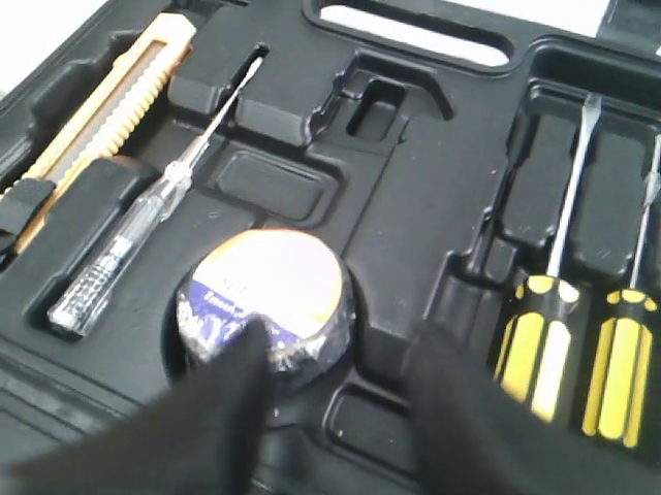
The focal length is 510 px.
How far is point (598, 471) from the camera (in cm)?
6.0
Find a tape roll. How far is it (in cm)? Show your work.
Pixel: (266, 294)
Endpoints: (189, 277), (350, 327)
Apparent size = √((350 - 189)² + (327 - 277)²) = 169 px
True size ≈ 5.1 cm
Distance = focal length × true size / apparent size = 510 × 5.1 / 169 = 15.4 cm
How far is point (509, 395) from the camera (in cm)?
8.4
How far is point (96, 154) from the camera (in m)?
0.204
